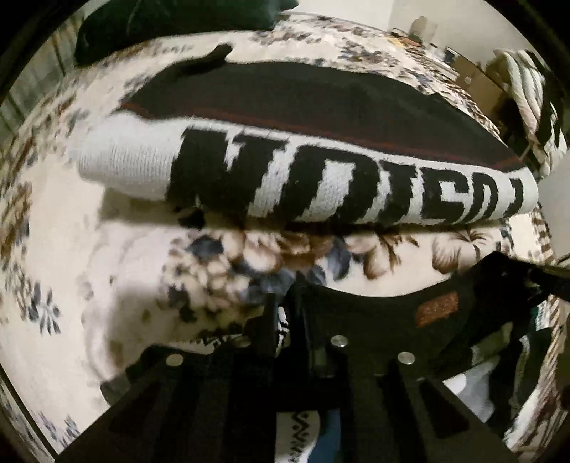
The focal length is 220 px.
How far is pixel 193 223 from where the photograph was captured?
0.165 meters

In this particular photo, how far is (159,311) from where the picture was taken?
0.457 feet

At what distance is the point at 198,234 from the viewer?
0.531 ft

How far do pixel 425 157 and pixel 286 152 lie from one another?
135mm

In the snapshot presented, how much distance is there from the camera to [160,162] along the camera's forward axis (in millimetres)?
108

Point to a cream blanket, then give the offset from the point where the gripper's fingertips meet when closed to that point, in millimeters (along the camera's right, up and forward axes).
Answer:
(107, 220), offset (-173, 56, 31)

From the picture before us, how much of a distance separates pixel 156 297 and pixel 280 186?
12.0 cm

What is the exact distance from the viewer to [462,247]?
0.185 m

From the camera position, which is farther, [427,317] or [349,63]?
[349,63]

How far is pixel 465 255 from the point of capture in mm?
183

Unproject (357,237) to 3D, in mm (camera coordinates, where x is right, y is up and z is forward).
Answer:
(57, 5, 175)

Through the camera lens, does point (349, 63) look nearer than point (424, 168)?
No

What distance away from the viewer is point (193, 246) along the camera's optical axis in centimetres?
15.8

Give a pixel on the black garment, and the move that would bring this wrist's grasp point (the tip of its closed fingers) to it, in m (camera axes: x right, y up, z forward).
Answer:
(359, 317), offset (0.053, -0.019, 0.018)

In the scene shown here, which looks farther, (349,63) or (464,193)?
(349,63)

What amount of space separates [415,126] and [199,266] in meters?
0.259

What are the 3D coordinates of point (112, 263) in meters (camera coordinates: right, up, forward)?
(-0.151, -0.018, 0.149)

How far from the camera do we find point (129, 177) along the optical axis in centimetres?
10.7

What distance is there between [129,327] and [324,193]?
0.175 m
